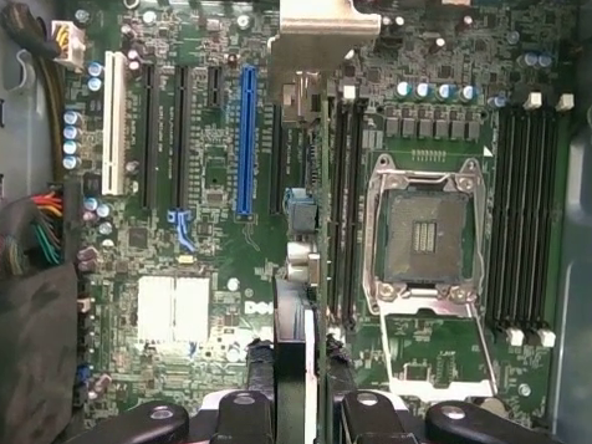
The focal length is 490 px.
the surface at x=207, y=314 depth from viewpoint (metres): 0.308
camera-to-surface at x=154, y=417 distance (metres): 0.095
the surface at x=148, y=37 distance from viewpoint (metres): 0.296
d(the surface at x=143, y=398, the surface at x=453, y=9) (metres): 0.308
